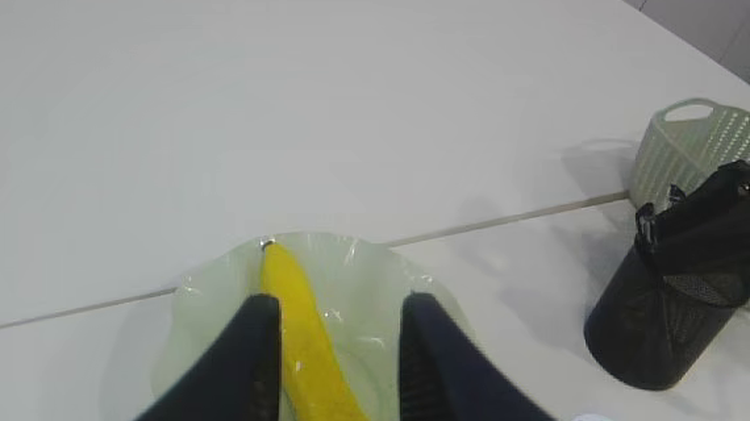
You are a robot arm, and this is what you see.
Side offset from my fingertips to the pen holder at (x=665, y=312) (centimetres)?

Right by 23.2 centimetres.

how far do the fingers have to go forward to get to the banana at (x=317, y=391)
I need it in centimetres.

23.8 centimetres.

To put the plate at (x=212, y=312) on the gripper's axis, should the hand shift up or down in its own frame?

Down.

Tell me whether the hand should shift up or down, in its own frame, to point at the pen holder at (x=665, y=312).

Down.

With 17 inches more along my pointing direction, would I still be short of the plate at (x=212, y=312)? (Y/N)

N.

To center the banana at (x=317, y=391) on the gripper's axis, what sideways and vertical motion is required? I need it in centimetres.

Left by 1.2 centimetres; down by 21.0 centimetres.

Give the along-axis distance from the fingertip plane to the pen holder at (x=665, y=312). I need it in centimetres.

29.5 centimetres.

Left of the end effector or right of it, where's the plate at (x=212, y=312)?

Left.

